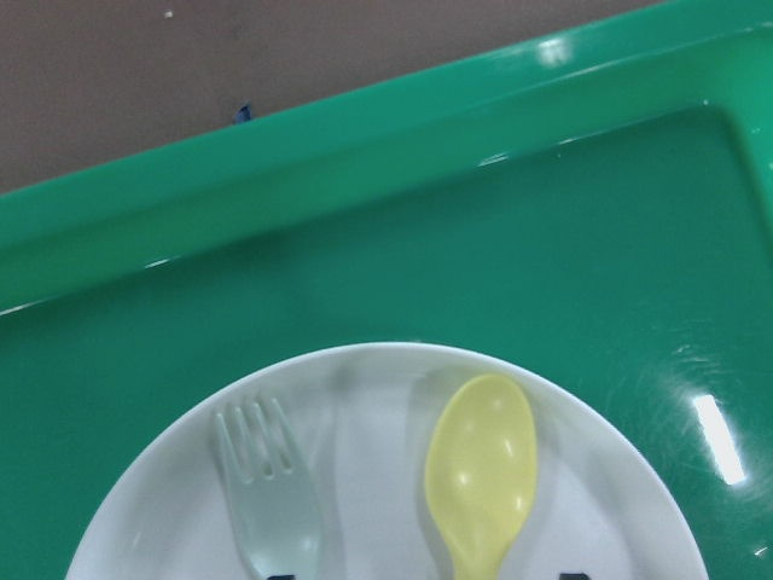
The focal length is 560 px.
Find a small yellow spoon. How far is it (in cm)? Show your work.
Pixel: (481, 456)
Opposite edges: (424, 477), (535, 477)
Apparent size = 535 - 424 = 111 px
Real size ~ 3.2 cm
Depth = focal length * real size / apparent size = 560 * 3.2 / 111 = 16.1 cm
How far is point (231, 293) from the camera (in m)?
0.177
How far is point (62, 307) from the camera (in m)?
0.172
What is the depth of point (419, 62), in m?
0.184
